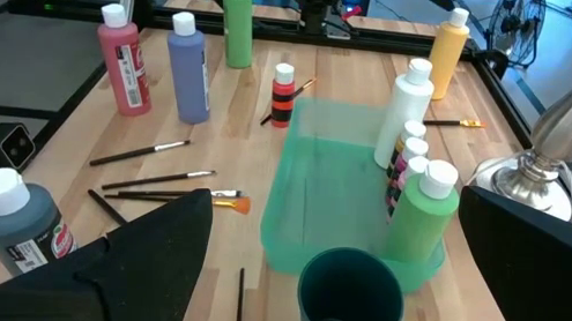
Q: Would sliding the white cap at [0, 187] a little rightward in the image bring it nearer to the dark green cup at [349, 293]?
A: Yes.
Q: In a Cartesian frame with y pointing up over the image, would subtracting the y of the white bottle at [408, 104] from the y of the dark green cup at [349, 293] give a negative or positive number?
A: Negative.
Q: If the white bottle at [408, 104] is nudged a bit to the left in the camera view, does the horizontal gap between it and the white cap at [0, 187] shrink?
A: Yes.
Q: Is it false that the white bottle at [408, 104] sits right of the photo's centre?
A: No.
